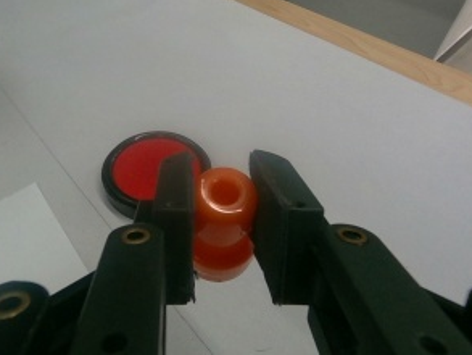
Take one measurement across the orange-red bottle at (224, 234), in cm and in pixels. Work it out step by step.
Actual size: about 3.1 cm
Opposite edges: (223, 280), (227, 169)
Size in pixels = sqrt((227 - 223)^2 + (280 - 169)^2) = 111 px
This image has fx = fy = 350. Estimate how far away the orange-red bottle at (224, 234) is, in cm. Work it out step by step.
Distance from the camera = focal length * actual size / size in pixels = 350 * 3.1 / 111 = 9.8 cm
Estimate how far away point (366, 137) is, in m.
0.265
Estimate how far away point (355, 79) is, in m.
0.321
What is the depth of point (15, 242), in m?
0.197
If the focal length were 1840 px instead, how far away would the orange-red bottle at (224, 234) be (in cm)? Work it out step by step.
Distance from the camera = focal length * actual size / size in pixels = 1840 * 3.1 / 111 = 51.4 cm
